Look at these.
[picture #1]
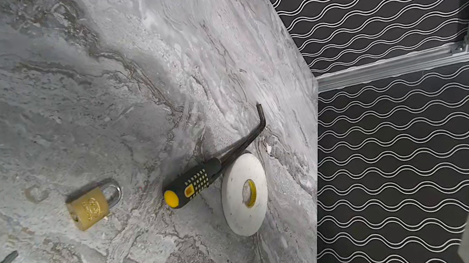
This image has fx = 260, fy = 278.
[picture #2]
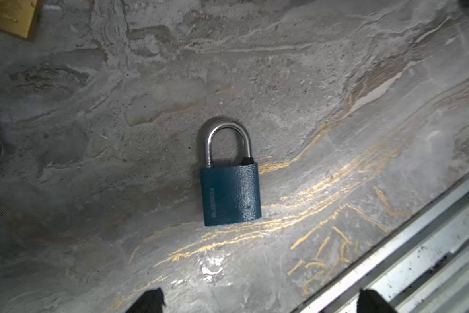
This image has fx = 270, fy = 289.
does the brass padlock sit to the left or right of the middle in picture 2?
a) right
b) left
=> b
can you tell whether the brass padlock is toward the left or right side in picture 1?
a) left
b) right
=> a
